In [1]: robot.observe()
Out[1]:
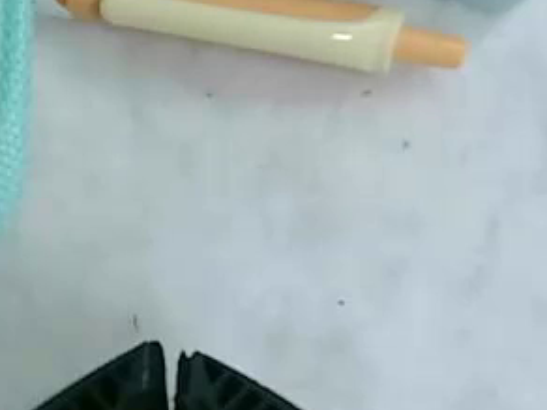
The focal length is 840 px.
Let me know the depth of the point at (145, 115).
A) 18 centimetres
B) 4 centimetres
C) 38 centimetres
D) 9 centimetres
A)
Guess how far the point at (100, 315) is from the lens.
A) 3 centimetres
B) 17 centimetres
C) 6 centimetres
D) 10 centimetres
B)
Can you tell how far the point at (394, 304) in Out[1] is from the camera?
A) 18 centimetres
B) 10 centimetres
A)
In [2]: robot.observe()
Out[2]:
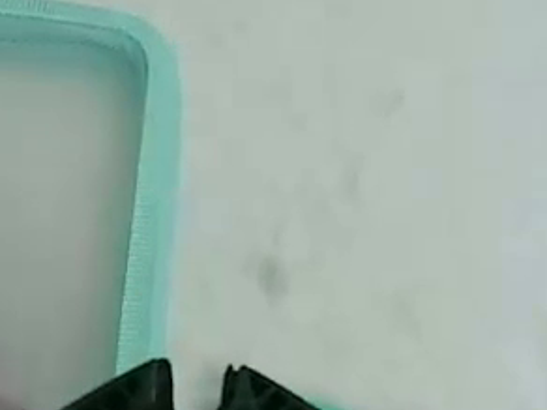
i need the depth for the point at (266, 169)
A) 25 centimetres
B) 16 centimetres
A)
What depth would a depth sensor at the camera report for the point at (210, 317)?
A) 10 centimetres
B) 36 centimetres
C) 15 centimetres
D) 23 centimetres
D)
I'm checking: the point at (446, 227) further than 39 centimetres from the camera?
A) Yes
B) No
B)
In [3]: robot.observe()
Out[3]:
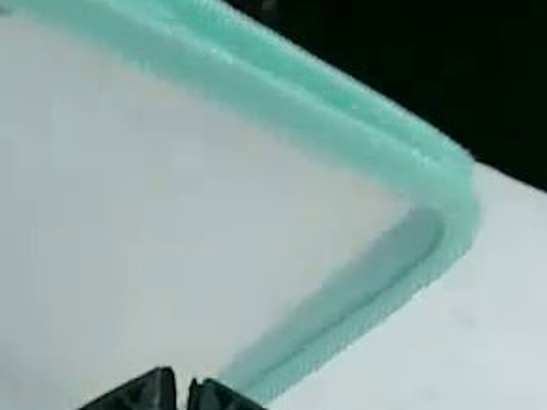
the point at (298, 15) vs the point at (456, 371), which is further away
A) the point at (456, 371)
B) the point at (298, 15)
B)
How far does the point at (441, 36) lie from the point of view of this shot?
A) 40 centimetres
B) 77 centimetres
B)
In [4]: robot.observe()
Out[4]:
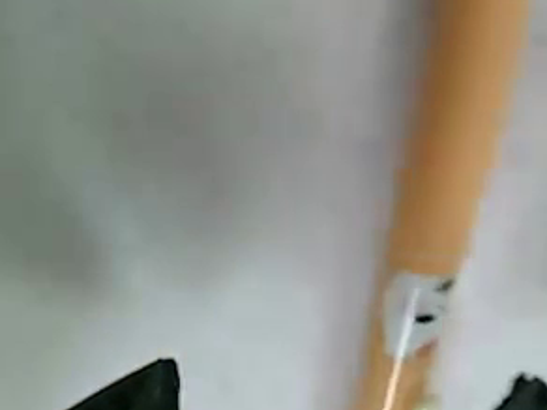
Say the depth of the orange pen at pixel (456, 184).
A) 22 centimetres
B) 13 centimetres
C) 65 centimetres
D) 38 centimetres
B)
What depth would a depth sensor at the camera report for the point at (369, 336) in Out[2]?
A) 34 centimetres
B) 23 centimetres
B)
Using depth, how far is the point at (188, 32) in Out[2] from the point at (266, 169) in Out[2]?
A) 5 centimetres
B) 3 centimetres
A)
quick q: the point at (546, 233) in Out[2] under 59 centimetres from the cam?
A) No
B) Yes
B)
